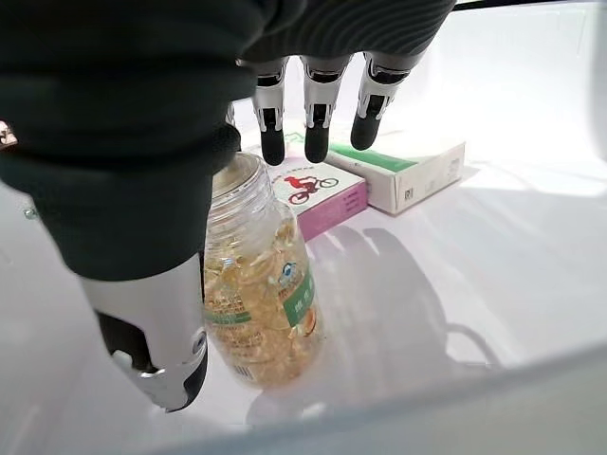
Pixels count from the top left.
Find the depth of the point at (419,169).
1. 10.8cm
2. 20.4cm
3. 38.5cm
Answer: 2
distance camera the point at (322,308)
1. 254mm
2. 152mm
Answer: 2
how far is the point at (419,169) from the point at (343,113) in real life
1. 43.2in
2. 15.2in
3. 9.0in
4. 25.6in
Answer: 3
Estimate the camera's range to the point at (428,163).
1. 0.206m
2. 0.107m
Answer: 1
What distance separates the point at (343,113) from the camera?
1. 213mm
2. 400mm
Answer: 2
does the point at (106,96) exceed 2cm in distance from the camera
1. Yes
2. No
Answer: 1
